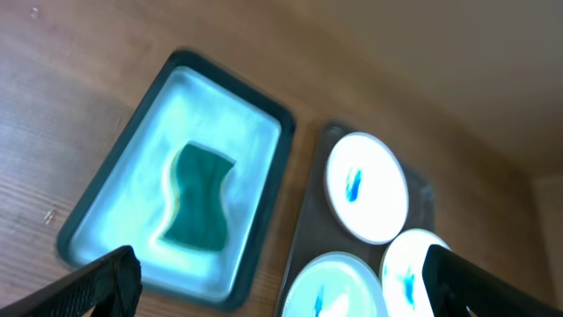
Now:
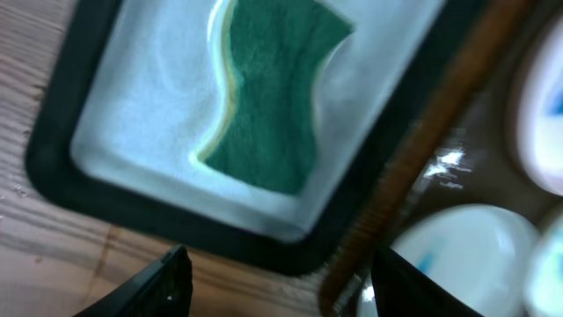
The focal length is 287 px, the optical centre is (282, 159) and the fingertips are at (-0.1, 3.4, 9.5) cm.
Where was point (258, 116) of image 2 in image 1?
[193, 207]
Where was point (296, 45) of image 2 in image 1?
[209, 173]
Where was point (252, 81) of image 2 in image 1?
[189, 190]
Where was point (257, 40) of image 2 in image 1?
[189, 171]
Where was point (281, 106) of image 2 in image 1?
[205, 202]
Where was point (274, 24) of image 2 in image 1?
[198, 164]
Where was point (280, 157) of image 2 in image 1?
[207, 229]
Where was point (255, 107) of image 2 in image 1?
[191, 203]
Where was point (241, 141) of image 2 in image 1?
[184, 221]
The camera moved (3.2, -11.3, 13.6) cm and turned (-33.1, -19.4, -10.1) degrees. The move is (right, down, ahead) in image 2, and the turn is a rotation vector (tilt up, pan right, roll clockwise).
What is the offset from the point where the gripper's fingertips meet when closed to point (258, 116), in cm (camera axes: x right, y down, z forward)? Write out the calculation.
Same point in image 1: (193, 207)
Lens distortion: small
With the camera's turn undone = (193, 207) rotated by (33.1, 19.4, 10.1) degrees = (300, 26)
Disparity in y = 26 − 116 = -90 px
Pixels from centre = 26 − 159 = -133 px
Depth = (focal length × move down − pixels from centre × move ahead) ÷ disparity = (287 × (-11.3) − (-133) × 13.6) ÷ (-90) = (-3243.1 − (-1808.8)) ÷ (-90) = -1434.3 ÷ (-90) = 15.9 cm
Right of the camera = (x − centre x) × depth ÷ focal length = (258 − 282) × 15.9 ÷ 287 = -1.3 cm
Down from the camera = (y − centre y) × depth ÷ focal length = (116 − 159) × 15.9 ÷ 287 = -2.4 cm
Offset = (right, down, depth) − fingertips = (-1.3, -2.4, 15.9) − (-0.1, 3.4, 9.5) = (-1.2, -5.8, 6.4) cm
Between the fingers? no
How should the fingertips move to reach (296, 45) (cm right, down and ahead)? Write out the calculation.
Same point in image 1: (209, 173)
Lens distortion: small
With the camera's turn undone = (209, 173) rotated by (33.1, 19.4, 10.1) degrees = (322, -14)
Disparity in y = -14 − 45 = -59 px
Pixels from centre = -14 − 159 = -173 px
Depth = (focal length × move down − pixels from centre × move ahead) ÷ disparity = (287 × (-11.3) − (-173) × 13.6) ÷ (-59) = (-3243.1 − (-2352.8)) ÷ (-59) = -890.3 ÷ (-59) = 15.1 cm
Right of the camera = (x − centre x) × depth ÷ focal length = (296 − 282) × 15.1 ÷ 287 = 0.7 cm
Down from the camera = (y − centre y) × depth ÷ focal length = (45 − 159) × 15.1 ÷ 287 = -6.0 cm
Offset = (right, down, depth) − fingertips = (0.7, -6.0, 15.1) − (-0.1, 3.4, 9.5) = (0.8, -9.4, 5.6) cm
Between the fingers? no
